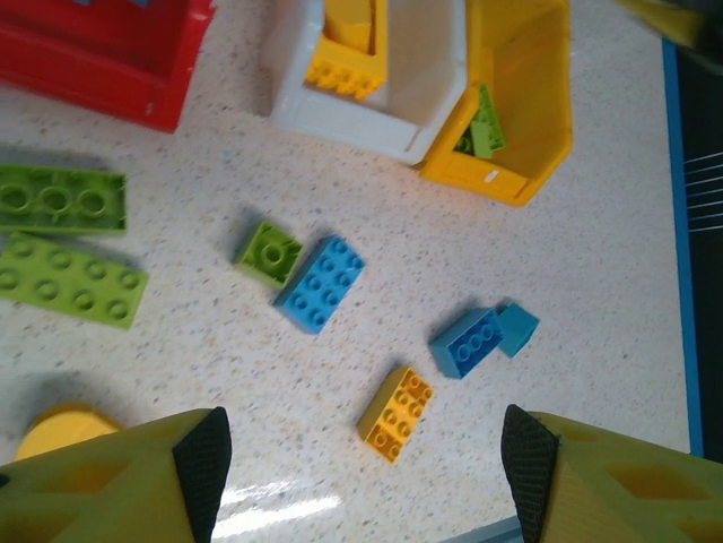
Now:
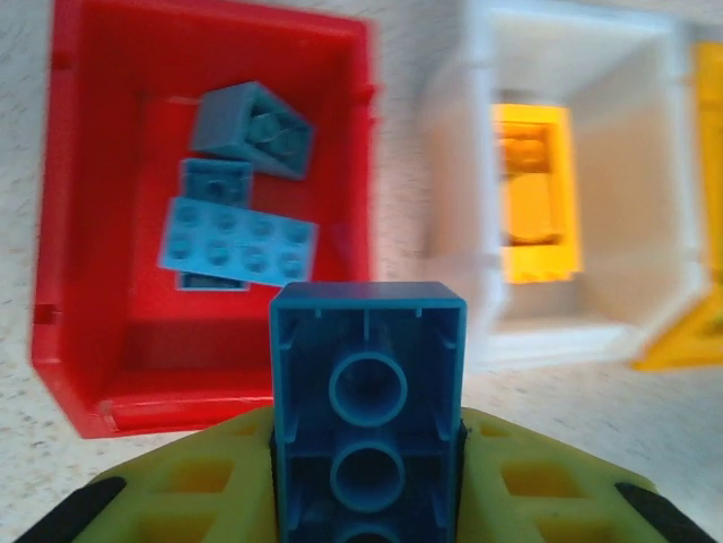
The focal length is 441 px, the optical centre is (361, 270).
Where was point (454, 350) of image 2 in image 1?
on the gripper
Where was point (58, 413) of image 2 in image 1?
out of view
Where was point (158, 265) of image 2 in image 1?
out of view
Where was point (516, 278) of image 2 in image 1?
[337, 73]
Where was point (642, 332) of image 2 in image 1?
[426, 130]
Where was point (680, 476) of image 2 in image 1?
[453, 288]
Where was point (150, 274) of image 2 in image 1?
out of view
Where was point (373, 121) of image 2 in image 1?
out of view
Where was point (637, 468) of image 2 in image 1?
[423, 274]
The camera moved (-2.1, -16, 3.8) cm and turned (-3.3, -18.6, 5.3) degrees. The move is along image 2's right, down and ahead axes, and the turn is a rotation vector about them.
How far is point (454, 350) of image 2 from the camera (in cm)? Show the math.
In image 1: it moves with the camera, so can't triangulate
Estimated depth ≈ 7.4 cm
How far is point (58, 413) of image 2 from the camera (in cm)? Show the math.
In image 1: out of view, so can't triangulate
Estimated depth ≈ 21.4 cm
